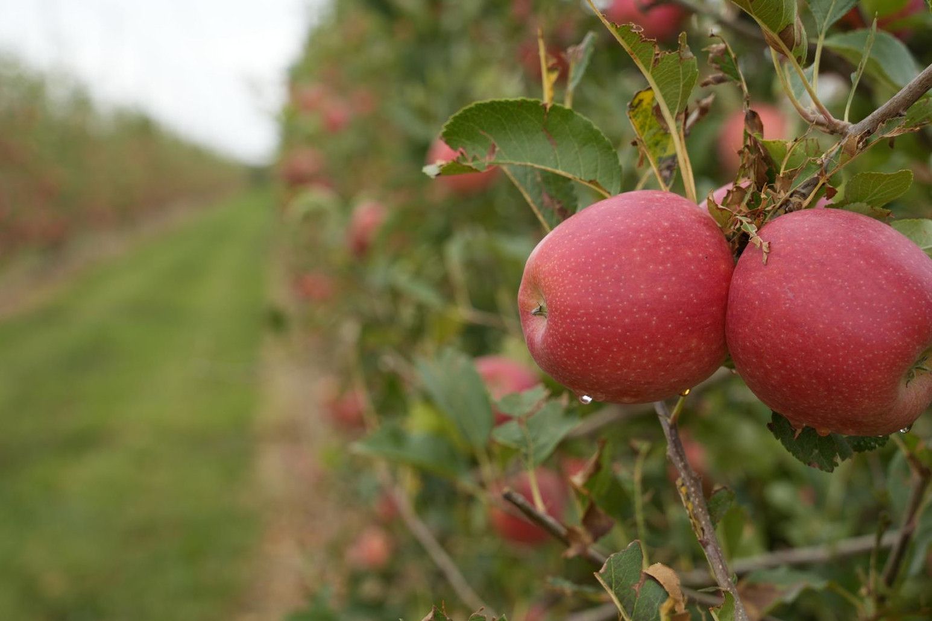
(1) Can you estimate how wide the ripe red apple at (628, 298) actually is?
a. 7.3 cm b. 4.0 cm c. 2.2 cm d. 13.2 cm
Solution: a.
